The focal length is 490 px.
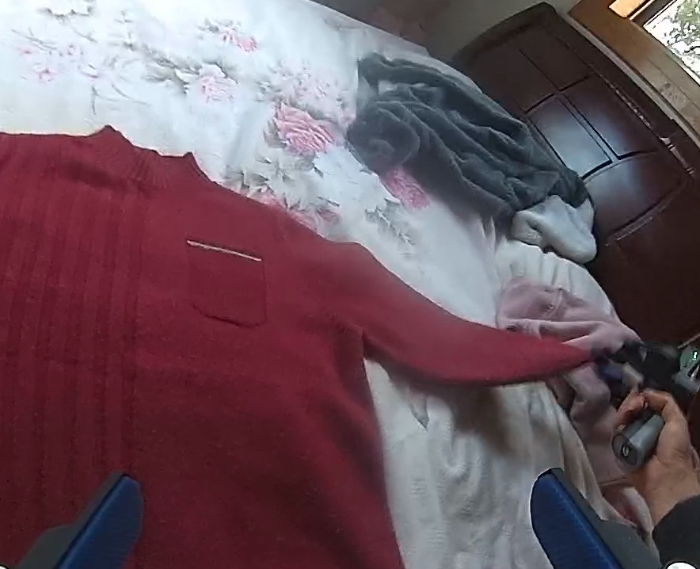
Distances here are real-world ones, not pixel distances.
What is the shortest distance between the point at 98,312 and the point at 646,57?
1.77m

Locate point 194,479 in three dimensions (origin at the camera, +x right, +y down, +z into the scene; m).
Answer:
(-0.117, 0.145, 0.330)

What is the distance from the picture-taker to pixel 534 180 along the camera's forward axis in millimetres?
1100

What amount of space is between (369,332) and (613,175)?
108.9cm

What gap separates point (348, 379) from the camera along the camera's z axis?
1.607 ft

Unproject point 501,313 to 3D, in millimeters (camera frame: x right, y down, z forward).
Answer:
(271, 48, 838)

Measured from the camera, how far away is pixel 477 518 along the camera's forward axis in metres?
0.50

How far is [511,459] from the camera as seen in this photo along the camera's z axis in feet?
1.99

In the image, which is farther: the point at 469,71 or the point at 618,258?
the point at 469,71

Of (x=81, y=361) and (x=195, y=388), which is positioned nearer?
(x=81, y=361)

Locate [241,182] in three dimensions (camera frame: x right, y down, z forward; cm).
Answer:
(-14.2, -13.6, 62.0)

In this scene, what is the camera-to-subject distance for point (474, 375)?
59.6cm

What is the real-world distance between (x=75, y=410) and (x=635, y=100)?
163.4 cm

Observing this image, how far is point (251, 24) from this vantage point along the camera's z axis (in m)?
1.00

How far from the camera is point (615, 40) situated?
141.8 centimetres

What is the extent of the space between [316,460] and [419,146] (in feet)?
2.21

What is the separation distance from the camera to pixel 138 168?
0.51m

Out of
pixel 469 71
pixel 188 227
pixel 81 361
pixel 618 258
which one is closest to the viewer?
pixel 81 361

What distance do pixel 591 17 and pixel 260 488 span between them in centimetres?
194.2

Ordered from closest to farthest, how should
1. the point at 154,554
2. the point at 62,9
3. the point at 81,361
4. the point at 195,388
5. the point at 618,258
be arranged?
the point at 154,554 < the point at 81,361 < the point at 195,388 < the point at 62,9 < the point at 618,258

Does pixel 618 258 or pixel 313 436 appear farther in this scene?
pixel 618 258

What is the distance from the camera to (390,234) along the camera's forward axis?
2.479 feet

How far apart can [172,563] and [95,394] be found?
0.449 ft
